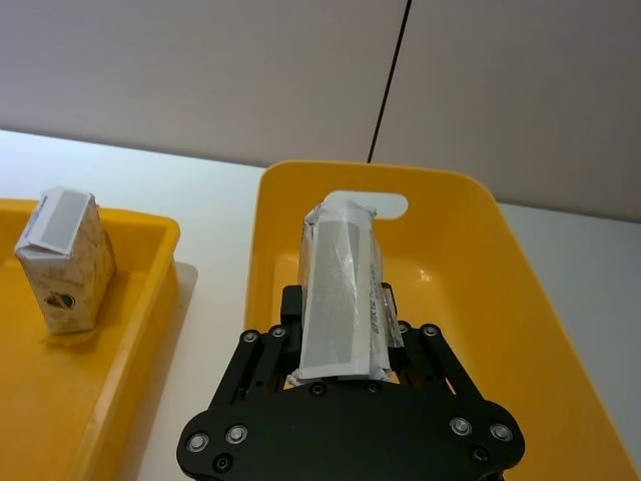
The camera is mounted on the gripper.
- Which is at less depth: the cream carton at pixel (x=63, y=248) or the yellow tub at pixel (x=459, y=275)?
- the cream carton
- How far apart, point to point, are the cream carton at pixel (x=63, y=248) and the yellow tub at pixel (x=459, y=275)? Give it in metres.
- around 0.328 metres
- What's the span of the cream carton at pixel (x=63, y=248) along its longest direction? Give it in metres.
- around 0.113 metres
